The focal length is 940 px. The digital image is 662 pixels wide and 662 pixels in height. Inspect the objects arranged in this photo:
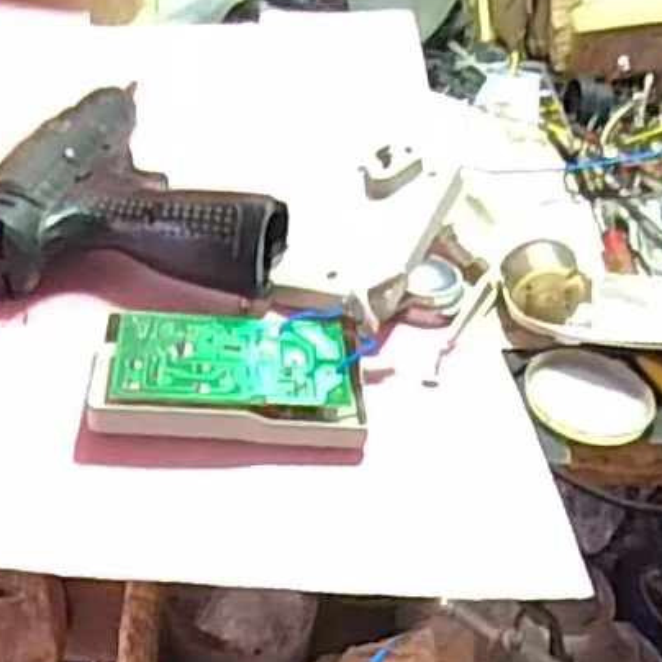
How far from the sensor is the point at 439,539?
0.367 meters

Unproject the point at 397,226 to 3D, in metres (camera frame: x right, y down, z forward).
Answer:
(0.033, -0.052, 0.470)

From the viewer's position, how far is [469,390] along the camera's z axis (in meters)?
0.427

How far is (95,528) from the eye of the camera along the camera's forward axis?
348 mm

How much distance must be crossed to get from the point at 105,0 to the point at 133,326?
1.216ft

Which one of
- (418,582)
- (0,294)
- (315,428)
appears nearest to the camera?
(418,582)

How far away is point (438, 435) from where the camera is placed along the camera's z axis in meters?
0.406

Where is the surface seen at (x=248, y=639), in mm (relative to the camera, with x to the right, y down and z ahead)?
(-41, 152, 472)

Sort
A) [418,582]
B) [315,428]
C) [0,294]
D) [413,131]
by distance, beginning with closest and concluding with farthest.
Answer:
1. [418,582]
2. [315,428]
3. [0,294]
4. [413,131]

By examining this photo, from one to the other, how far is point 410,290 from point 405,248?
2.2cm

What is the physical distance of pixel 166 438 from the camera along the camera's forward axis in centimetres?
38.0

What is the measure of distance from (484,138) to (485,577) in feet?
1.026

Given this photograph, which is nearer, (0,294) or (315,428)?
(315,428)

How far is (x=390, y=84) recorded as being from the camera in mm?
611

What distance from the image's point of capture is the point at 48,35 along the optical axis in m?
0.605

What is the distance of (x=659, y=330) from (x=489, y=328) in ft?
0.258

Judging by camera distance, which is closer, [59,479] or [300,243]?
[59,479]

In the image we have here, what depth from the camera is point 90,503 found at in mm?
356

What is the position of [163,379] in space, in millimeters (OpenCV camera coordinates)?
(-68, 20, 378)

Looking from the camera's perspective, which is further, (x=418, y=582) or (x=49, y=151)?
(x=49, y=151)

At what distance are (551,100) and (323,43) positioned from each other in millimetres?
157

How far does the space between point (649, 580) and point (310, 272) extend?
0.260 meters

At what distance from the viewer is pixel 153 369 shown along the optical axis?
15.02 inches
